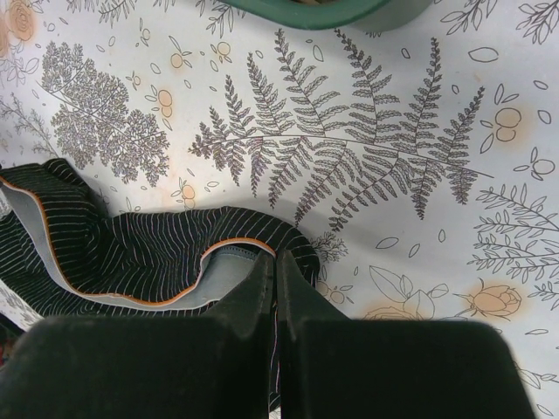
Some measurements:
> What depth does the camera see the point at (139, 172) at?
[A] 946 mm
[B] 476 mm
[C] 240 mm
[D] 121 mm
[C]
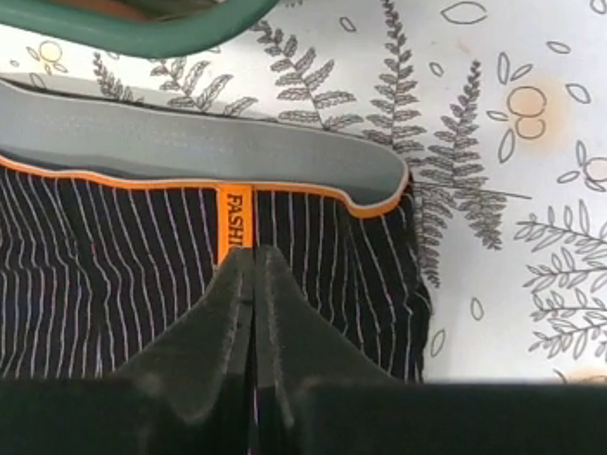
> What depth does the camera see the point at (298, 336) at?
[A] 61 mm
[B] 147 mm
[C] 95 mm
[C]
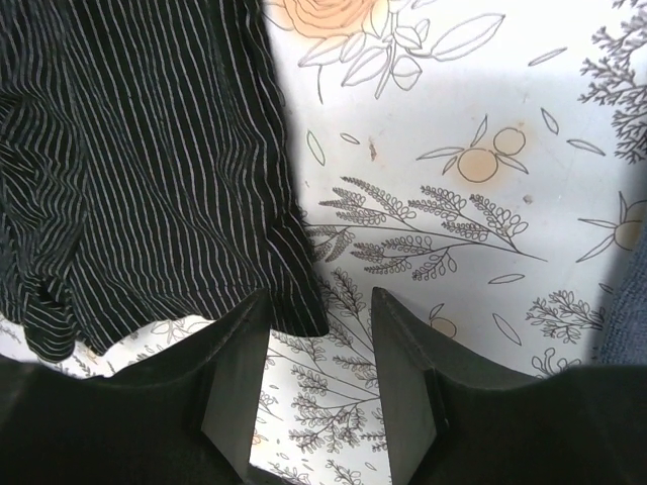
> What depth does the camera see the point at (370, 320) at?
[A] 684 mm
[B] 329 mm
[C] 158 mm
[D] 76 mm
[C]
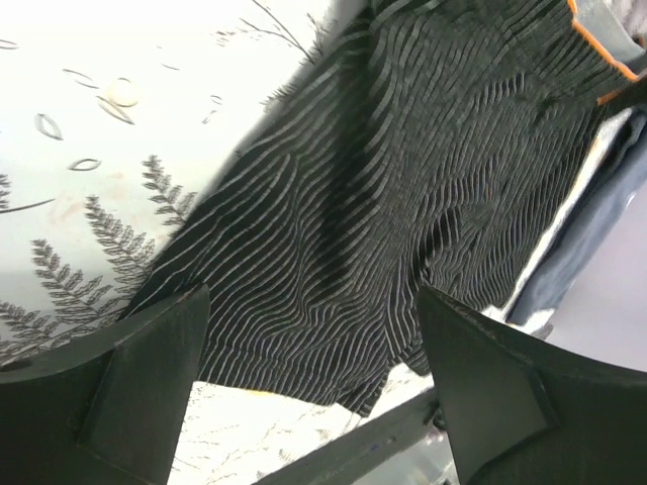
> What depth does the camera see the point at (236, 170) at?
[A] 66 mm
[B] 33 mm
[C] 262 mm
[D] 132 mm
[D]
